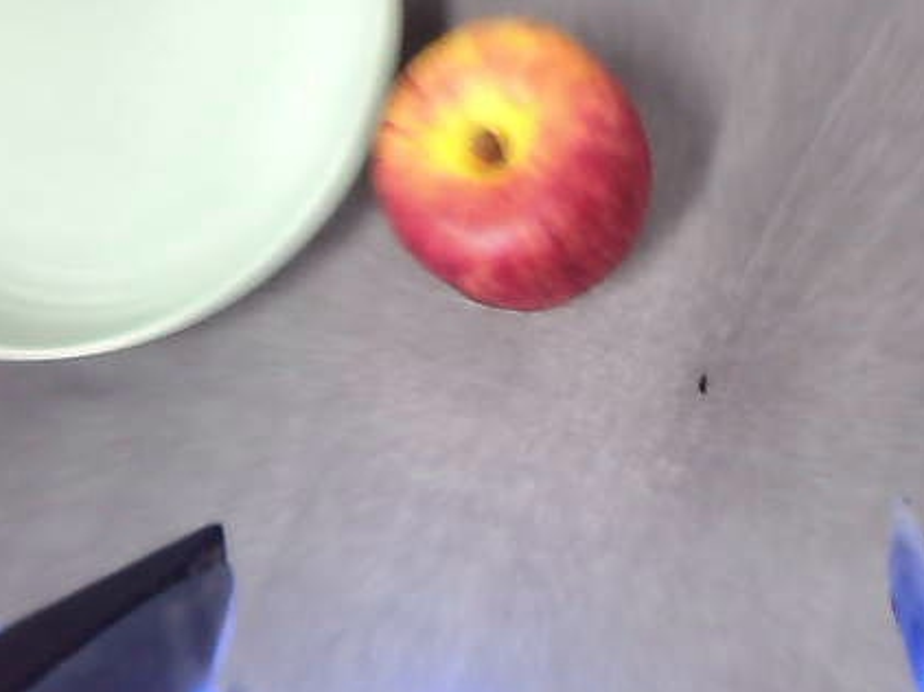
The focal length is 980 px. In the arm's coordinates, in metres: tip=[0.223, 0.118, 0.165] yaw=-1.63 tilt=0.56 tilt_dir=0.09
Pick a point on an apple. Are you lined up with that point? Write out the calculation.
Apple: at (513, 163)
Where the gripper would land: (614, 548)
Offset right in the picture ~ -0.022 m
Offset up in the picture ~ 0.092 m
Picture right, in the arm's axes = (cos(yaw), sin(yaw)) = (cos(-1.63), sin(-1.63)) = (-0.059, -0.998)
Picture up, in the arm's axes = (-sin(yaw), cos(yaw)) = (0.998, -0.059)
Move = offset right * picture right + offset up * picture up = -0.022 * (-0.059, -0.998) + 0.092 * (0.998, -0.059) = (0.093, 0.017) m
Goal = tip + move = (0.223, 0.118) + (0.093, 0.017) = (0.316, 0.135) m
Length of the move = sqrt(0.093**2 + 0.017**2) = 0.095 m
Lined up (within 0.02 m)? 0.095 >= 0.02, so no
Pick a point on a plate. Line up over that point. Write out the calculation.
Plate: at (95, 84)
Where the gripper would land: (614, 548)
Offset right in the picture ~ -0.164 m
Offset up in the picture ~ 0.143 m
Picture right, in the arm's axes = (cos(yaw), sin(yaw)) = (cos(-1.63), sin(-1.63)) = (-0.059, -0.998)
Picture up, in the arm's axes = (-sin(yaw), cos(yaw)) = (0.998, -0.059)
Move = offset right * picture right + offset up * picture up = -0.164 * (-0.059, -0.998) + 0.143 * (0.998, -0.059) = (0.152, 0.155) m
Goal = tip + move = (0.223, 0.118) + (0.152, 0.155) = (0.375, 0.273) m
Length of the move = sqrt(0.152**2 + 0.155**2) = 0.217 m
Lined up before the move (within 0.02 m)? 0.217 >= 0.02, so no
